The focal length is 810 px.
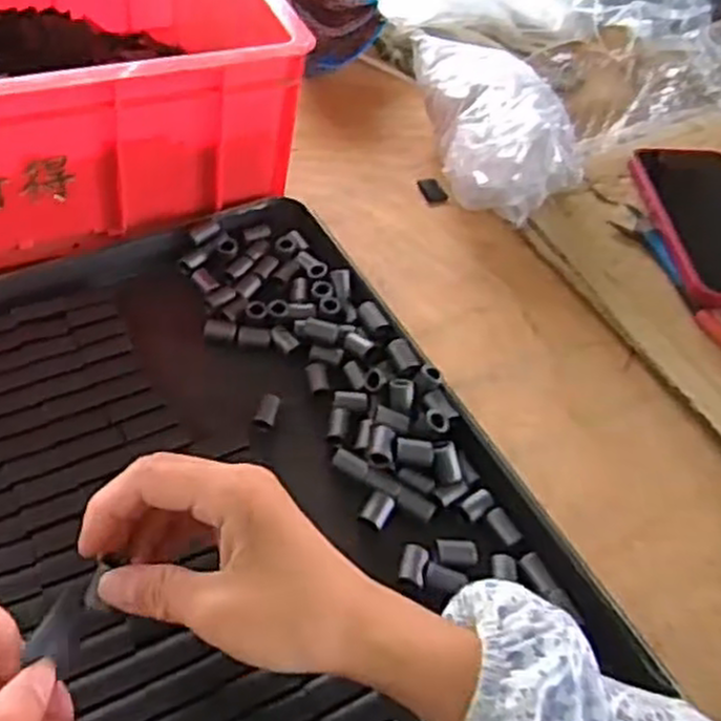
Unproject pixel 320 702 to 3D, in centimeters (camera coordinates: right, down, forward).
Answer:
(-2.2, 15.2, 39.6)

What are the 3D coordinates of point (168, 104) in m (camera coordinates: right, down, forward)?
(-0.122, -0.163, 0.484)

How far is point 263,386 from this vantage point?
501 millimetres

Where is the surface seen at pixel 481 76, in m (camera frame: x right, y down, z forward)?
(0.096, -0.233, 0.652)

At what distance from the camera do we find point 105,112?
46.8 centimetres

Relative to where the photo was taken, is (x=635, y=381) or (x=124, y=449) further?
(x=635, y=381)

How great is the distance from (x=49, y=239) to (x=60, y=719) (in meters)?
0.31

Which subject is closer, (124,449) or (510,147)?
(124,449)

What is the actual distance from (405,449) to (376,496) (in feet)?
0.10

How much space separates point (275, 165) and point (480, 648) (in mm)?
354

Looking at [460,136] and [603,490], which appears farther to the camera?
[460,136]

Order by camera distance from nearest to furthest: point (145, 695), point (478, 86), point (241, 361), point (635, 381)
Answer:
point (145, 695), point (241, 361), point (635, 381), point (478, 86)

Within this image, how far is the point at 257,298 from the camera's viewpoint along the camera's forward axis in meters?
0.54

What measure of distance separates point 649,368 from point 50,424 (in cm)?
38.4

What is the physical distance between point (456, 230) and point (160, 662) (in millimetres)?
374

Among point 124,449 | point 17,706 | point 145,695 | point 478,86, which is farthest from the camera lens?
point 478,86

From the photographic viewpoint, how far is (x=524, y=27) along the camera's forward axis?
850 mm

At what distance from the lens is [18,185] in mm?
485

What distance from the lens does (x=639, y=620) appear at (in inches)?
18.74

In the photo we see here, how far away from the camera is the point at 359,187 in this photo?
64.5 cm

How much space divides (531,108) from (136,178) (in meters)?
0.29

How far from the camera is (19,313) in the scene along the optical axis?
19.56 inches

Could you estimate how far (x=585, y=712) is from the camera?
1.142 feet
